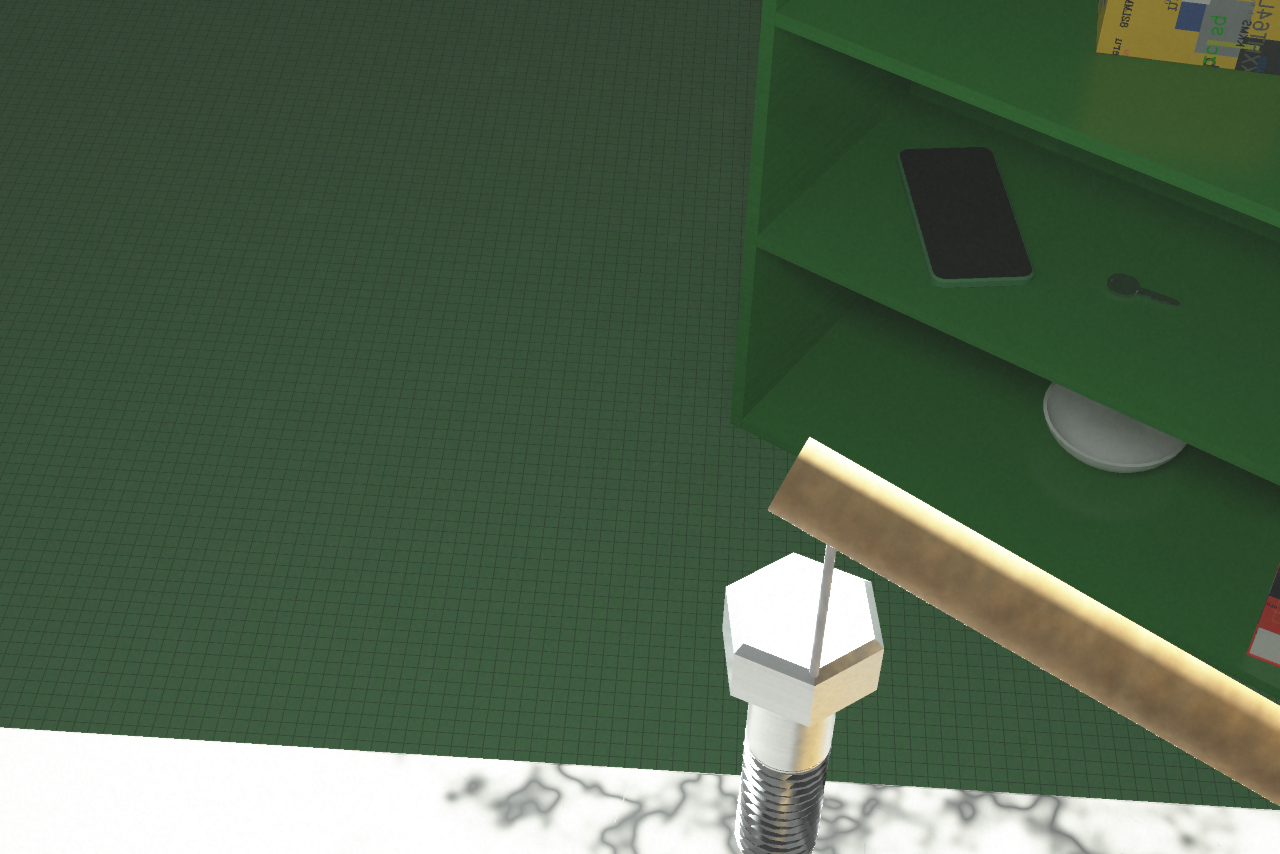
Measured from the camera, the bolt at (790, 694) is 31.2 cm away.
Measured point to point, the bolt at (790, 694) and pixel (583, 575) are 109.8 cm apart.
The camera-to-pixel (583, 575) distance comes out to 140.6 cm.
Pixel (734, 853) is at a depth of 52.8 cm.
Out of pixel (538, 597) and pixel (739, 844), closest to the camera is pixel (739, 844).
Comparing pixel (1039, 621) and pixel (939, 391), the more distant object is pixel (939, 391).
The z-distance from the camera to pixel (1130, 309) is 132.9 cm.
